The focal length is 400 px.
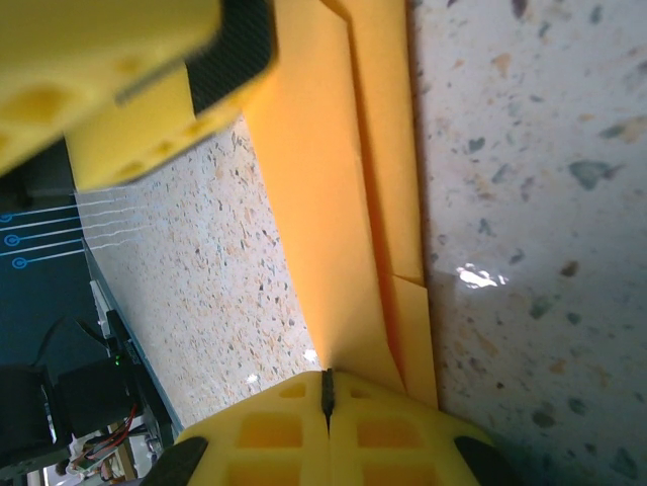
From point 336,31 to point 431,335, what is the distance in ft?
0.176

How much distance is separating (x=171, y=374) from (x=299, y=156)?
0.798 feet

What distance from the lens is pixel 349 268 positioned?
78mm

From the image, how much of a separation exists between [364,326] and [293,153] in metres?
0.039

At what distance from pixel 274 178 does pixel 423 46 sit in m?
0.046

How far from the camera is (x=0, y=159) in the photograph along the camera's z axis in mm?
64

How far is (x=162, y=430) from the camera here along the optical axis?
1.087 ft

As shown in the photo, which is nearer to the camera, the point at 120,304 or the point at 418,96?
the point at 418,96

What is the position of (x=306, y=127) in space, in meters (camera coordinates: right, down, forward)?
(-0.004, -0.023, 0.077)

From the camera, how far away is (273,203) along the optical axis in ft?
0.316

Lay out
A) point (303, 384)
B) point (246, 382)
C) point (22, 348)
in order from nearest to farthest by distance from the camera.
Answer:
point (303, 384) → point (246, 382) → point (22, 348)

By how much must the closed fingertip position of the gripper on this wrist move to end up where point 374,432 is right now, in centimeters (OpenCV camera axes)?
(0.7, -0.2, -2.4)

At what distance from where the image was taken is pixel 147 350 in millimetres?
341

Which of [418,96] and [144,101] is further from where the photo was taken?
[144,101]

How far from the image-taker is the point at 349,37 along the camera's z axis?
0.063 meters

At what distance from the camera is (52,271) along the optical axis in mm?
609

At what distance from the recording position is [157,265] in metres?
0.231

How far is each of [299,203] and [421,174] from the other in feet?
0.102

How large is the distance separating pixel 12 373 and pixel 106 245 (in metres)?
0.135

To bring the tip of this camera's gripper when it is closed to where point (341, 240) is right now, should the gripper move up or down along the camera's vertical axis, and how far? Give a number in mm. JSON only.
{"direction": "up", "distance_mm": 36}

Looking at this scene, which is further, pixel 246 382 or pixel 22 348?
pixel 22 348

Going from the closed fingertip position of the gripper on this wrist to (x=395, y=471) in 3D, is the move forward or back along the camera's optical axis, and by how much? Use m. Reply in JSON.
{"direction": "back", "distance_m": 0.036}

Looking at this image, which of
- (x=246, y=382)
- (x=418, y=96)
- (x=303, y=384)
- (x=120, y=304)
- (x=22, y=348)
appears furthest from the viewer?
(x=22, y=348)

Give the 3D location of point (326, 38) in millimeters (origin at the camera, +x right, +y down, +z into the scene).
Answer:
(0, -35, 66)

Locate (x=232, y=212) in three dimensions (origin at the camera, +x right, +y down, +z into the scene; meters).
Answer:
(-0.030, -0.011, 0.127)

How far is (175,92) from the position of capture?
0.291 feet

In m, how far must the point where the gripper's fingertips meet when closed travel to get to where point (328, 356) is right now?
0.009
